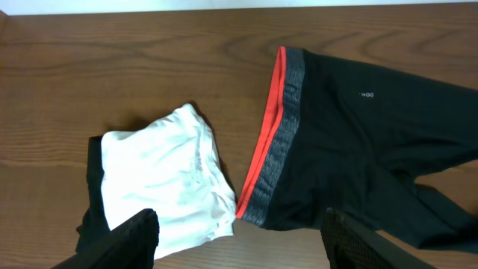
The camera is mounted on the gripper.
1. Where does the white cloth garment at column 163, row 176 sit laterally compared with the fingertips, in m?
0.126 meters left
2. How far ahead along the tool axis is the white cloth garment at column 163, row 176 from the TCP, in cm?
around 25.2 centimeters
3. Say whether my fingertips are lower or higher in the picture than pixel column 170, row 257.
higher
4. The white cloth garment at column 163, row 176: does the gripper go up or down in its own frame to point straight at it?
down
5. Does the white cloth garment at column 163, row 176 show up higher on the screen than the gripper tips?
yes
